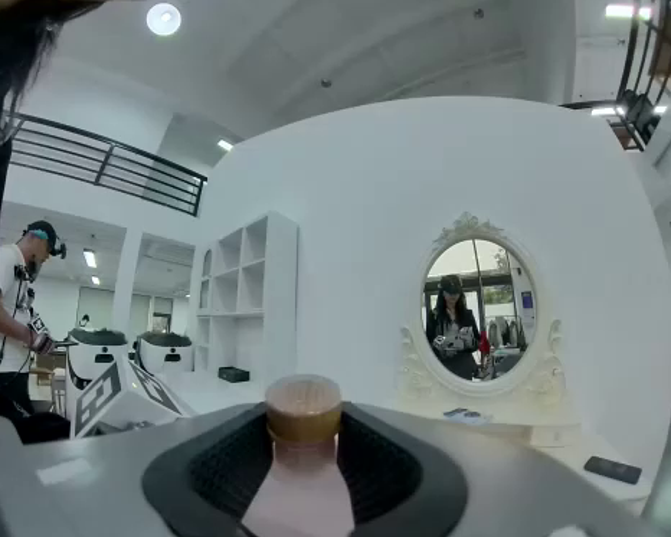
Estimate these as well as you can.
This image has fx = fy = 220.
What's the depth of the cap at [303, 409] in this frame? 0.082 metres
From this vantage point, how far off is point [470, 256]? 0.858 metres
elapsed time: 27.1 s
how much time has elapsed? 27.1 seconds
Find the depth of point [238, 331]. 1.601 metres
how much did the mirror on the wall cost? i can't tell the mirror's price from a photo.
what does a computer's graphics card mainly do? it handles drawing images and video for the display.
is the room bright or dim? bright
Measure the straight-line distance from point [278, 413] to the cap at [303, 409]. 0.011 metres
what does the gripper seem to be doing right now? gripping a small bottle
